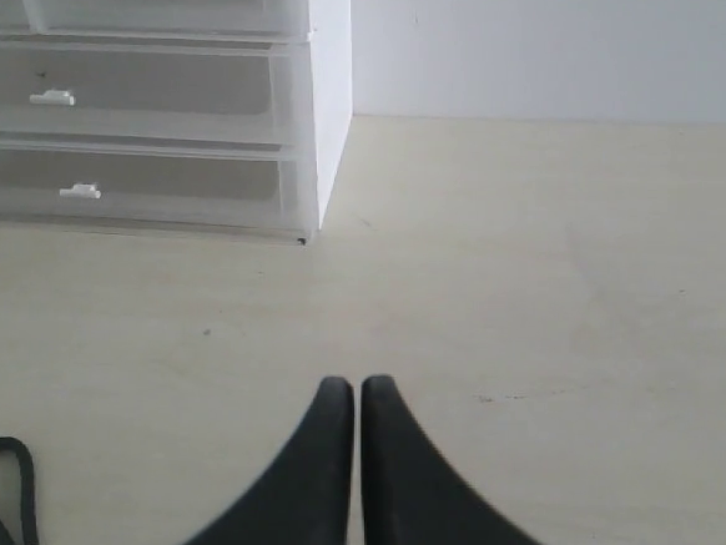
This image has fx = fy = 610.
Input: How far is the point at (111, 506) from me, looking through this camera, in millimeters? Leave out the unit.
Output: 298
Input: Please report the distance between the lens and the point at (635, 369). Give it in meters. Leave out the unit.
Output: 0.366
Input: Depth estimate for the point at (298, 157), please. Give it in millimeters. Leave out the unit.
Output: 442
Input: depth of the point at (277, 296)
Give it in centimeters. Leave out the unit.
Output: 42.1
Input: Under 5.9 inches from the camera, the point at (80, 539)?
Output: no
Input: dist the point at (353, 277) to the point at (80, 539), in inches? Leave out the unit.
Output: 8.9
